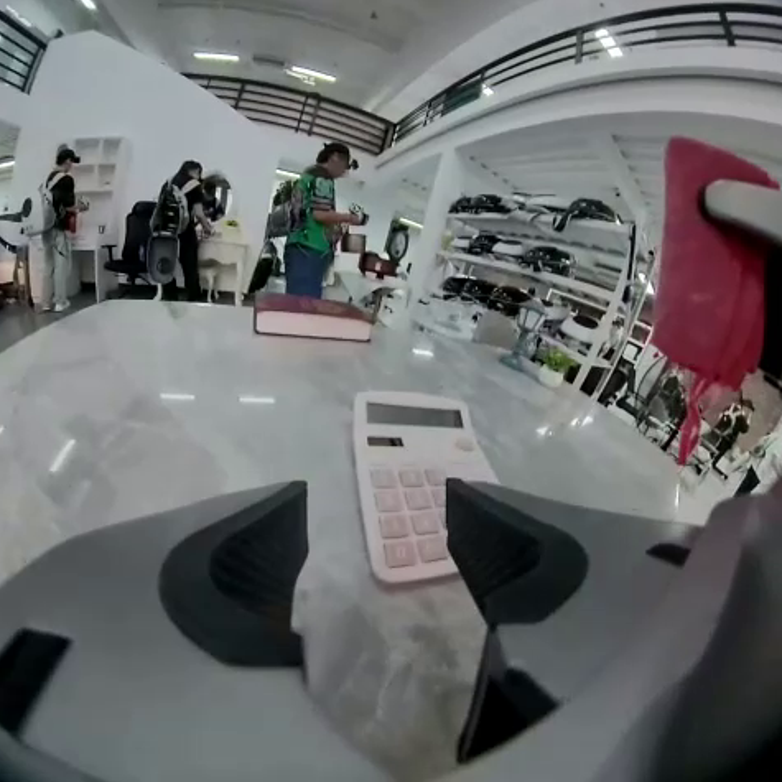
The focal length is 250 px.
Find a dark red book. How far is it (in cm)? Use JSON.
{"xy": [315, 318], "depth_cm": 42.5}
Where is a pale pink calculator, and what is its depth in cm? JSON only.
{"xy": [417, 479], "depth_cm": 17.0}
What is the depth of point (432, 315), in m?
2.65
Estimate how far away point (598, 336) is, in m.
1.17
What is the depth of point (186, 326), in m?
0.35
